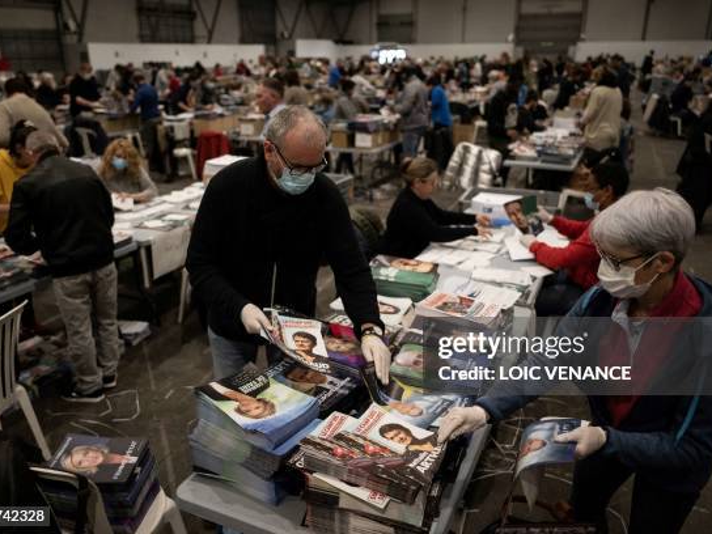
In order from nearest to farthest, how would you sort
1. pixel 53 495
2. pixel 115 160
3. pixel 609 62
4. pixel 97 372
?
pixel 53 495, pixel 97 372, pixel 115 160, pixel 609 62

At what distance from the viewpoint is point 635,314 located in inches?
59.7

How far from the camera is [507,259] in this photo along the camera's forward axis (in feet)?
10.9

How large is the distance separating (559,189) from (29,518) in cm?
616

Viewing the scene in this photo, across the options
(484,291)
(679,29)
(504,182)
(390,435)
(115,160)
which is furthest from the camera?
(679,29)

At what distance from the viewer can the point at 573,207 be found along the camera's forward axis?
4.79m

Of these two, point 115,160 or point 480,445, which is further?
point 115,160

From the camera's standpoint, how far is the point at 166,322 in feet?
14.3

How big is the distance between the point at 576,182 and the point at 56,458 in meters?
4.83

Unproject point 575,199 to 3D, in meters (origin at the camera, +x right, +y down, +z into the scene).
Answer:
(2.28, -0.70, 5.70)

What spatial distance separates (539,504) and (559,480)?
87 cm

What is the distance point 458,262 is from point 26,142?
256cm

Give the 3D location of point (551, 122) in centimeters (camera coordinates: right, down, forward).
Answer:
(313, -231, 874)

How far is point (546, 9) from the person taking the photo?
78.9ft

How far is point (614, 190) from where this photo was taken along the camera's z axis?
3346 mm

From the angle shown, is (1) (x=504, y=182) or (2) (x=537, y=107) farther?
(2) (x=537, y=107)

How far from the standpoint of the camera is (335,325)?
1.84 meters

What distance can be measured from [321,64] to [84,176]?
17022 millimetres

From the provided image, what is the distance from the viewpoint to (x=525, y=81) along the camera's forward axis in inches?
427

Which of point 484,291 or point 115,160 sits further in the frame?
point 115,160

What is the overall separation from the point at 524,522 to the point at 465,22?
27.3m

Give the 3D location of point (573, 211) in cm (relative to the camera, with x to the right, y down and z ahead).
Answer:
(185, -47, 464)

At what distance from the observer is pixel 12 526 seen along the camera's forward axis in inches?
54.2
